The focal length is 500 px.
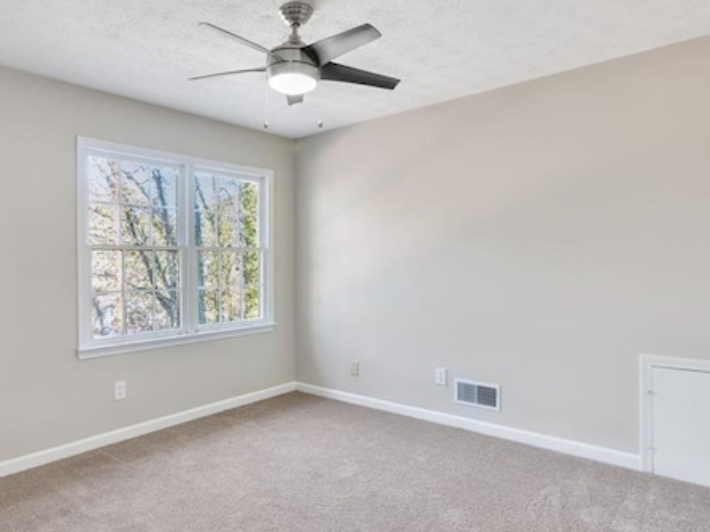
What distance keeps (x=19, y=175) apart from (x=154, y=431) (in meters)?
2.06

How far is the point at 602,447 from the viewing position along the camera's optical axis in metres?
3.41

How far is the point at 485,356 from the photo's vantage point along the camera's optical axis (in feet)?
12.8

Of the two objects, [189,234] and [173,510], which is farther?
[189,234]

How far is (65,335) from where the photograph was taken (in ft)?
10.4

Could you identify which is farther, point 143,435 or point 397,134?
point 397,134

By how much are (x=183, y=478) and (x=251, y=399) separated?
1.63 m

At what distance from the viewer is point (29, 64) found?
2.91m

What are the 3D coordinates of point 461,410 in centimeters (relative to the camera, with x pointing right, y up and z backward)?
(82, -114, -400)

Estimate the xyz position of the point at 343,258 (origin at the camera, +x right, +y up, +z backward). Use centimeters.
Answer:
(-12, 7, -470)

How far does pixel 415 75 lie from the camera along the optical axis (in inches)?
137

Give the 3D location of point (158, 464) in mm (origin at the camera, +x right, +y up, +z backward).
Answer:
(-1287, -1295, -3072)

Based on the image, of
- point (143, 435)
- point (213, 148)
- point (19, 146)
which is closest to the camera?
point (19, 146)

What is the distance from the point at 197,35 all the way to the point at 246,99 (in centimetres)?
105

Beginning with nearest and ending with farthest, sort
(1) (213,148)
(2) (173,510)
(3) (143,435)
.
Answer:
(2) (173,510) < (3) (143,435) < (1) (213,148)

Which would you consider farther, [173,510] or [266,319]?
[266,319]

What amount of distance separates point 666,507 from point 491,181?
2.28 meters

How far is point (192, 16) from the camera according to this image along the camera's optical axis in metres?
2.50

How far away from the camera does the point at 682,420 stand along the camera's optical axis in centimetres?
316

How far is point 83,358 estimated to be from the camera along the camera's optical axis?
10.7 ft

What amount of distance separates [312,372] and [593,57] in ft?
11.1

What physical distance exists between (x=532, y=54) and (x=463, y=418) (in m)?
2.59

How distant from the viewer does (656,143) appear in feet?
10.7
